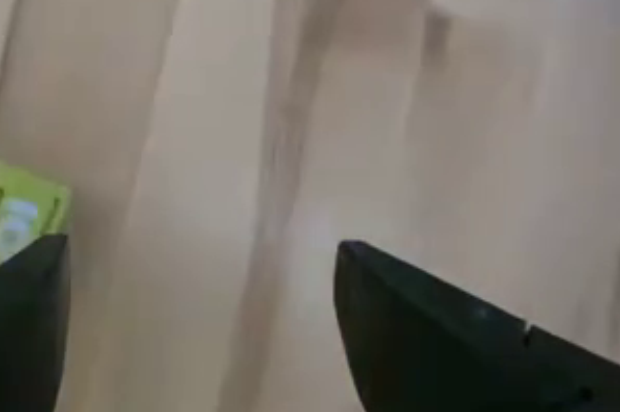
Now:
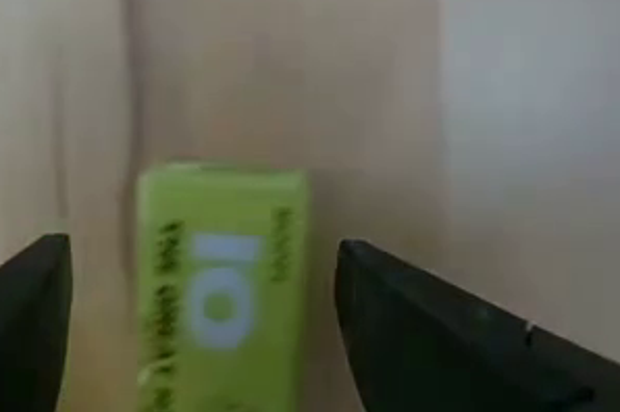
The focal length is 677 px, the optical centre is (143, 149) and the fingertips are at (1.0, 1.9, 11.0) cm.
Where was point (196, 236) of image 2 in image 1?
[10, 198]
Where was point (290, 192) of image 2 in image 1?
[63, 192]
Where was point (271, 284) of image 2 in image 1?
[39, 232]
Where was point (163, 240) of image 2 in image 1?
out of view
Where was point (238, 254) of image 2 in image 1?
[29, 213]
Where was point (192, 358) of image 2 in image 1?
out of view
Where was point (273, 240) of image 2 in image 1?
[49, 211]
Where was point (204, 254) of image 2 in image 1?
[12, 208]
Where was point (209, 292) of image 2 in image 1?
[7, 227]
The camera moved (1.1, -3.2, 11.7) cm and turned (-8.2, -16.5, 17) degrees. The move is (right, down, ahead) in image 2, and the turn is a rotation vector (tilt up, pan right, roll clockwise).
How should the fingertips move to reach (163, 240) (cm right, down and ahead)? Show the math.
Match in image 1: out of view, so can't triangulate
Depth: about 11.3 cm
Right of the camera = (x - centre x) * depth / focal length = (163 - 143) * 11.3 / 677 = 0.3 cm
Down from the camera = (y - centre y) * depth / focal length = (240 - 149) * 11.3 / 677 = 1.5 cm
From the fingertips = (right, down, depth) - fingertips = (0.3, 1.5, 11.3) - (1.0, 1.9, 11.0) = (-0.7, -0.4, 0.3) cm
Between the fingers? yes
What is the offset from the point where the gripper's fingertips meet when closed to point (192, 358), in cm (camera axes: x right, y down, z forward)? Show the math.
Match in image 1: out of view, so can't triangulate
Depth: about 11.2 cm
Right of the camera = (x - centre x) * depth / focal length = (192 - 143) * 11.2 / 677 = 0.8 cm
Down from the camera = (y - centre y) * depth / focal length = (358 - 149) * 11.2 / 677 = 3.5 cm
From the fingertips = (right, down, depth) - fingertips = (0.8, 3.5, 11.2) - (1.0, 1.9, 11.0) = (-0.2, 1.6, 0.2) cm
Between the fingers? maybe
